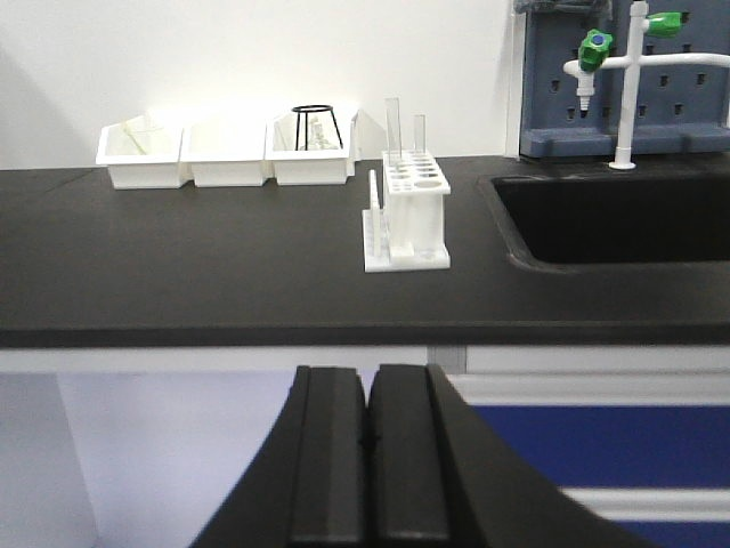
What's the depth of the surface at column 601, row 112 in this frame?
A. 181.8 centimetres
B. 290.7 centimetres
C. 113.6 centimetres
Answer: C
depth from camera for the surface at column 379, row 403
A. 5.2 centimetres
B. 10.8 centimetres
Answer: B
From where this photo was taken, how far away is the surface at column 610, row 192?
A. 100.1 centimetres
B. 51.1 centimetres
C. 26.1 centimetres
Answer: A
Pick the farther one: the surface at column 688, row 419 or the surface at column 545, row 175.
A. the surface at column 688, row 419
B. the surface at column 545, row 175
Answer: B
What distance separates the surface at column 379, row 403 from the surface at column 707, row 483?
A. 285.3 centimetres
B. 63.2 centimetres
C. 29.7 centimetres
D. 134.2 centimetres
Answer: B
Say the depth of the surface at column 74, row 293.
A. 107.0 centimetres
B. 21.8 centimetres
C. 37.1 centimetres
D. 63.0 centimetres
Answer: D
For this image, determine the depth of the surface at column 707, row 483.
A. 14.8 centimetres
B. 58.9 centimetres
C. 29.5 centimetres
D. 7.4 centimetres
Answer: B
